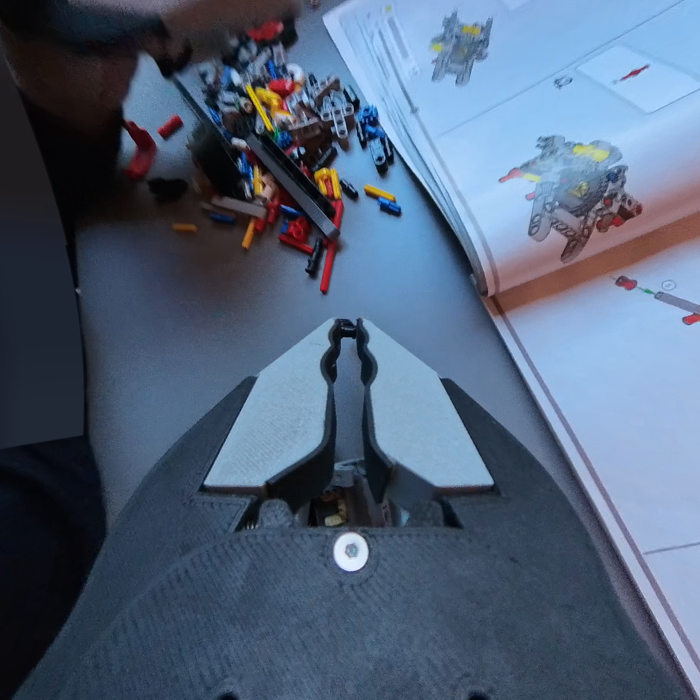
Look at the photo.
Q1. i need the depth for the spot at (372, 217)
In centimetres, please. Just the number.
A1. 19.1

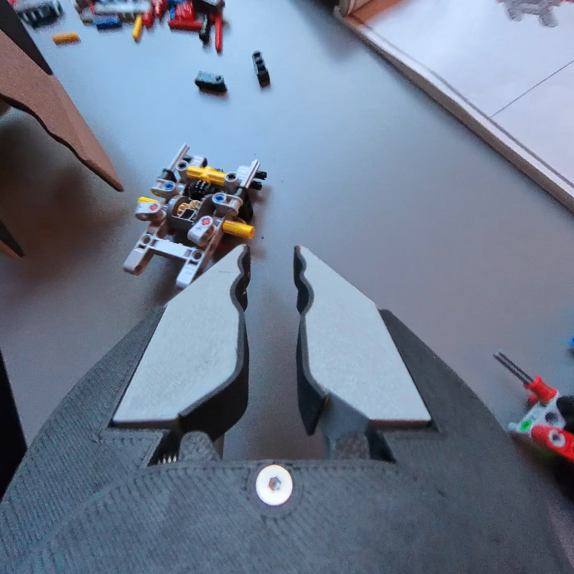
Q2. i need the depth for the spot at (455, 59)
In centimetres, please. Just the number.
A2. 18.9

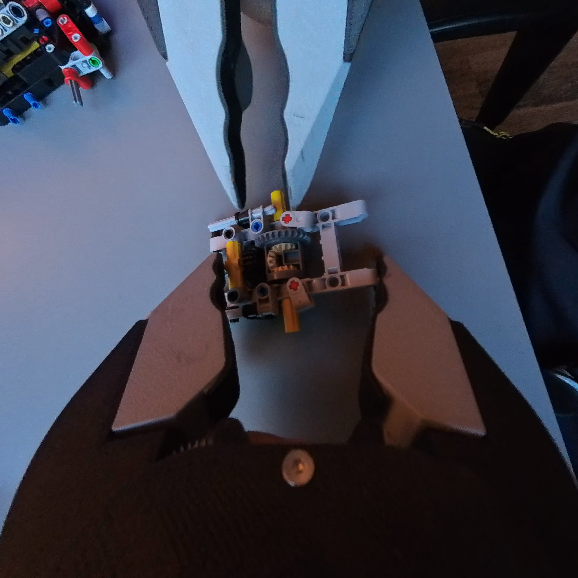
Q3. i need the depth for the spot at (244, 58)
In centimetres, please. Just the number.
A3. 13.4

